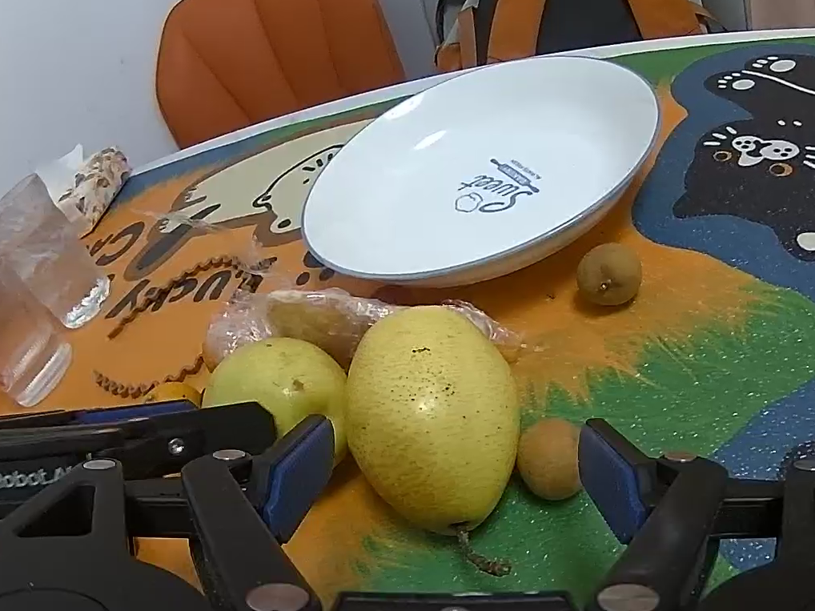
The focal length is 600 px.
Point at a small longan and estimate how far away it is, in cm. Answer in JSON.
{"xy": [550, 443], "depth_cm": 19.0}
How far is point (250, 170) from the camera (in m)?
0.534
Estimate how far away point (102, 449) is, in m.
0.125
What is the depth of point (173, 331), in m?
0.379
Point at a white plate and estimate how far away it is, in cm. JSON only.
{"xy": [479, 175], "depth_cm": 35.8}
